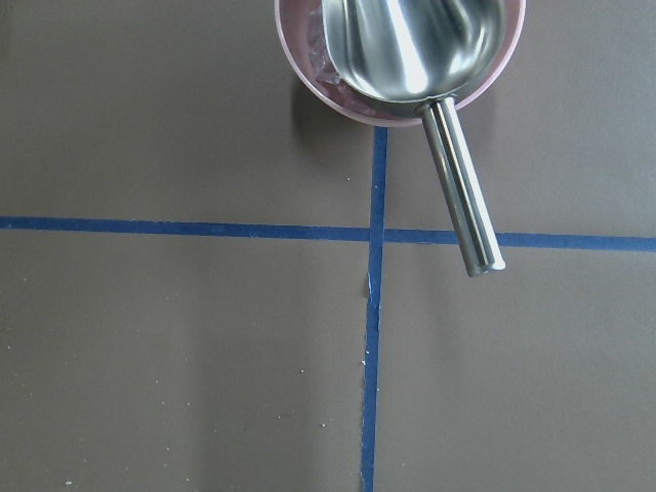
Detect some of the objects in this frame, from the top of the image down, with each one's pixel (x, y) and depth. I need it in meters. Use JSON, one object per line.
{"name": "pink bowl", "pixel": [292, 16], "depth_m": 0.304}
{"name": "metal scoop", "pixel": [404, 57], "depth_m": 0.266}
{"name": "clear plastic bag", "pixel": [324, 72], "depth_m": 0.314}

